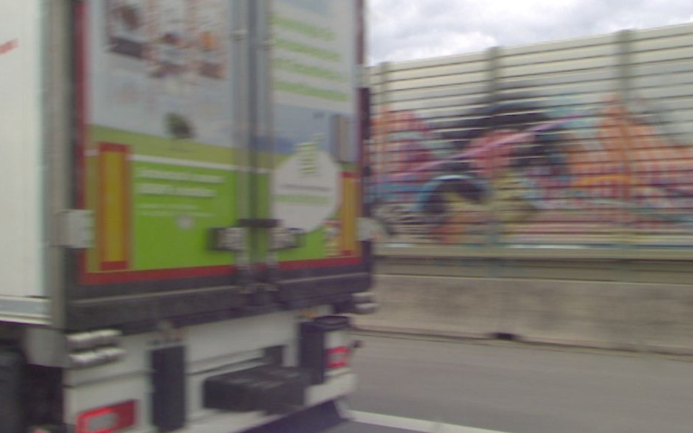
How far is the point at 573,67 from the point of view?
35.7 ft

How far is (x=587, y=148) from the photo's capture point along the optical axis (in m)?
10.7

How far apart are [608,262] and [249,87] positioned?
8904 millimetres

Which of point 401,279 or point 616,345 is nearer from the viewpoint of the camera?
point 401,279

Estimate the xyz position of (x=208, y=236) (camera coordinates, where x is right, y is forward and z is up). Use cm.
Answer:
(-50, 266, -7)

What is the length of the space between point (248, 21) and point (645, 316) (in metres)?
7.50

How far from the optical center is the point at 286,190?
2908 millimetres

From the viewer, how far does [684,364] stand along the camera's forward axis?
839 centimetres

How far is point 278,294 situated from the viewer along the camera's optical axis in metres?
2.85

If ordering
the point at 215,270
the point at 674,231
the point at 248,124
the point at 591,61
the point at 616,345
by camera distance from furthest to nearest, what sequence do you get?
the point at 591,61, the point at 674,231, the point at 616,345, the point at 248,124, the point at 215,270

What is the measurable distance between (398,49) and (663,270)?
7.58 m

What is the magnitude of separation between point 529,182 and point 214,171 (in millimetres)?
9119

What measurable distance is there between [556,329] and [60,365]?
628 cm

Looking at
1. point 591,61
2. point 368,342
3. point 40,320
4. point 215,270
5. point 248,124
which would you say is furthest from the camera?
point 591,61

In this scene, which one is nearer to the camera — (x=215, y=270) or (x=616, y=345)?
(x=215, y=270)

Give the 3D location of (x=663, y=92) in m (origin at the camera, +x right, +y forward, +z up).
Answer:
(4.45, 10.18, 1.67)

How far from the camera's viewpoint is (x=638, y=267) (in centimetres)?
1026

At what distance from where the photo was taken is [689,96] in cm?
1001

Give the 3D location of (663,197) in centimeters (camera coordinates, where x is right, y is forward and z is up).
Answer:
(443, 1013, 25)

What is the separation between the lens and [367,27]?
3.57 meters

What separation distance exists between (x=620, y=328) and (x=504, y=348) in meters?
1.48

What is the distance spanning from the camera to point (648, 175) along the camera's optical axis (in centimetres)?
1022

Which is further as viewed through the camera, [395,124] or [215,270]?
[395,124]
